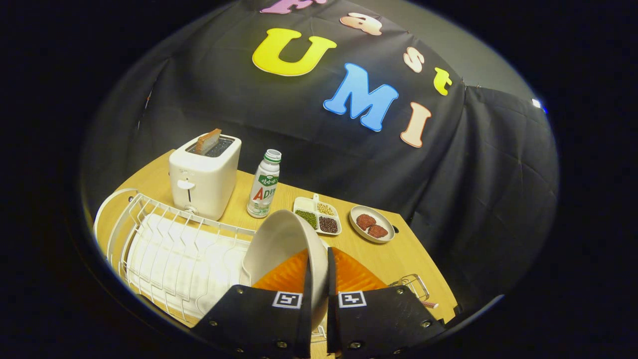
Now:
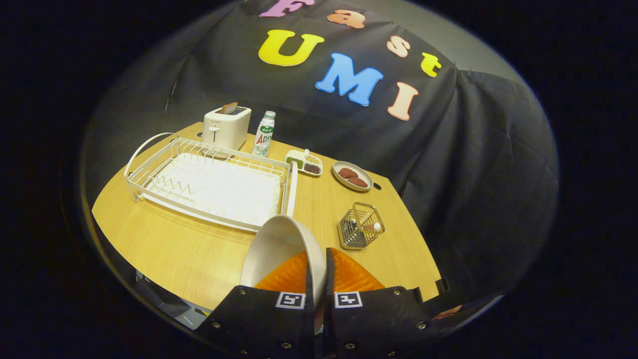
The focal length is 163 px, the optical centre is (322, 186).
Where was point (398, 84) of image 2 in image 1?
[412, 104]
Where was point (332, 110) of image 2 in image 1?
[340, 138]
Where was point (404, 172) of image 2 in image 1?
[411, 202]
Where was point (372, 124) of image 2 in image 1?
[383, 153]
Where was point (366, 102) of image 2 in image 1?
[378, 127]
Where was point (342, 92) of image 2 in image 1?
[353, 115]
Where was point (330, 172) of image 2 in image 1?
[348, 225]
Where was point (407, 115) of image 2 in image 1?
[420, 142]
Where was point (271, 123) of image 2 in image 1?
[275, 171]
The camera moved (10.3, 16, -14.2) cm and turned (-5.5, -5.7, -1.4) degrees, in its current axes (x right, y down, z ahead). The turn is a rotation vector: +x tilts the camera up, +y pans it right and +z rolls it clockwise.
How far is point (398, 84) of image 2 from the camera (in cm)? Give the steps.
Same point in image 1: (412, 104)
Lens distortion: too large to triangulate
Estimated depth ≈ 71.3 cm
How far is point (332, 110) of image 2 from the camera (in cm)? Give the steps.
Same point in image 1: (340, 138)
Lens distortion: too large to triangulate
Estimated depth ≈ 79.0 cm
